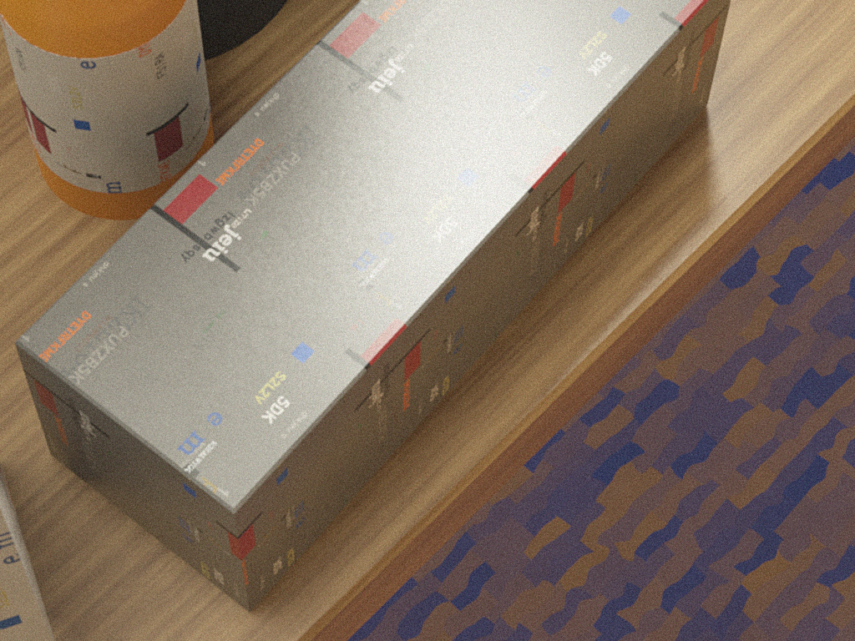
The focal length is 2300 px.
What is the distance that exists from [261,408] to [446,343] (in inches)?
2.60

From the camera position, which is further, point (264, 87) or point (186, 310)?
point (264, 87)

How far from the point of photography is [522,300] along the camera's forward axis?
2.045 ft

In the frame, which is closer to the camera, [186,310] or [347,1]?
[186,310]

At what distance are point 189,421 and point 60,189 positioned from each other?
12.4cm

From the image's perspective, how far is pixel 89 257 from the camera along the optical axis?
636 millimetres

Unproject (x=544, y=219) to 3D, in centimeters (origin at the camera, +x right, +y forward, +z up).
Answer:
(3.0, 59.5, 2.6)

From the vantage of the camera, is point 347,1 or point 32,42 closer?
point 32,42

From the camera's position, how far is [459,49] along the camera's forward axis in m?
0.588

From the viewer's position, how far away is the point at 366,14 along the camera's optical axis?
1.946 ft

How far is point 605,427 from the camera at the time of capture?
53.16 inches

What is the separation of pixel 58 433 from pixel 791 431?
2.709 feet

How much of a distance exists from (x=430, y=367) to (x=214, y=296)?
2.57 inches

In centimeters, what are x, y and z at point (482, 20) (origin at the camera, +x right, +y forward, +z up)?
(1.4, 59.3, 7.7)

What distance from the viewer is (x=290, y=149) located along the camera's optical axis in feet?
1.883

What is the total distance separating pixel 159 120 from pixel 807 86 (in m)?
0.191

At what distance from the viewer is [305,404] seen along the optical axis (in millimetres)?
542

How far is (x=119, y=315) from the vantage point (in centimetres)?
55.2

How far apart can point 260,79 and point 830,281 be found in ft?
2.596

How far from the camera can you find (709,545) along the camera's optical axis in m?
1.317

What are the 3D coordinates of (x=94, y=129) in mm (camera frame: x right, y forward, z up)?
(-87, 599, 50)
